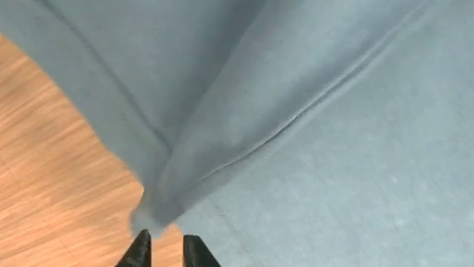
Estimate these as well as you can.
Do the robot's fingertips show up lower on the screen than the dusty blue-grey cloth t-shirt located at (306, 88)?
yes
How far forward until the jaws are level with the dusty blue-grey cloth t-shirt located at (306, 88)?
around 36 mm
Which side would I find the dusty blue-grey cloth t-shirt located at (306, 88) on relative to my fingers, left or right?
right
